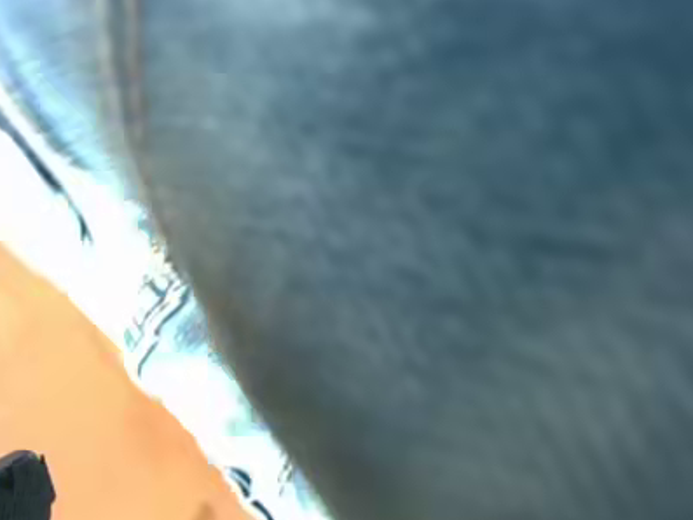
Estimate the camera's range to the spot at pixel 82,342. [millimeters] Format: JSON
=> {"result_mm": 804}
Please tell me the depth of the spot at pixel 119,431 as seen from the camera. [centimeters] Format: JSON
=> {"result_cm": 94.2}
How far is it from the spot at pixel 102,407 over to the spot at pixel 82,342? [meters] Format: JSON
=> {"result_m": 0.141}
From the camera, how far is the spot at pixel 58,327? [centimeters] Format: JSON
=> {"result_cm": 75.7}
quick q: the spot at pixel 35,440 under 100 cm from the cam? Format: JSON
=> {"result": true}
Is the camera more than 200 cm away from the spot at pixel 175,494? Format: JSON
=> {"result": false}
